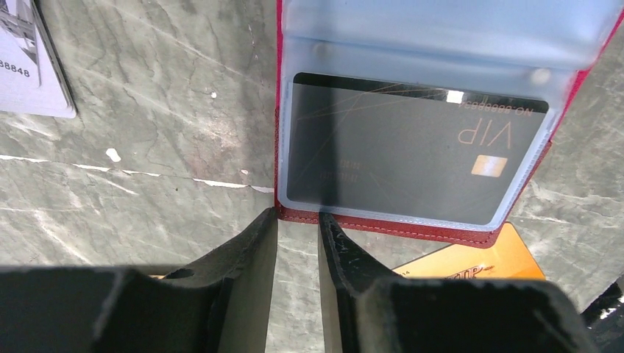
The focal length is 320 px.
Between the orange card at (x=478, y=261) and the card holder at (x=390, y=224), the greater distance from the camera belongs to the orange card.
Between point (x=300, y=237) and the dark card at (x=397, y=151), the more distant from the lens is point (x=300, y=237).
The silver card at (x=33, y=66) is at a depth of 12 cm.
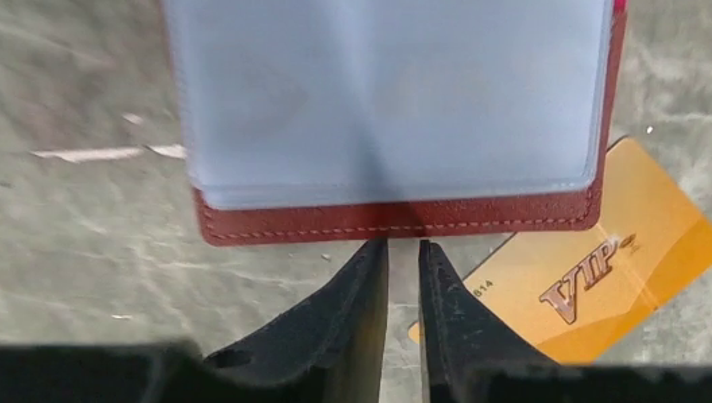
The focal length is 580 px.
The orange-gold VIP card at (x=592, y=270) is at a depth of 16 cm.
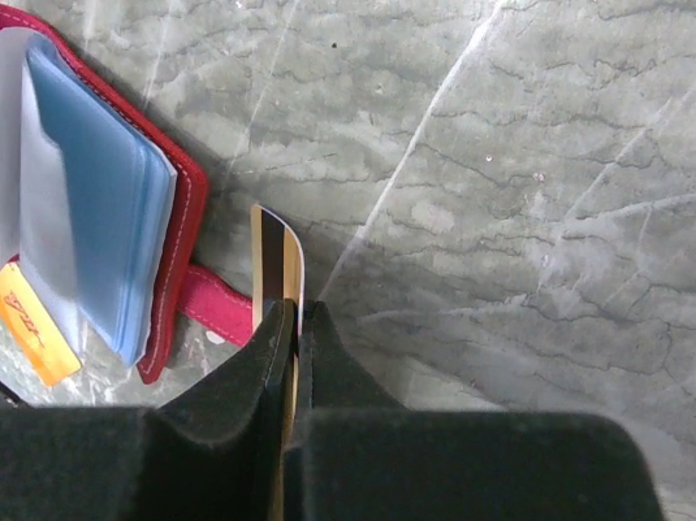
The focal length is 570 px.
The orange-gold black-striped credit card at (x=279, y=252) is at a depth of 16 cm.
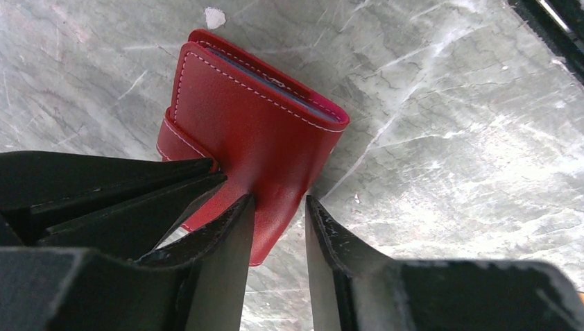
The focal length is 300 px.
The marble table at (x=449, y=137) is at a depth of 12 cm.
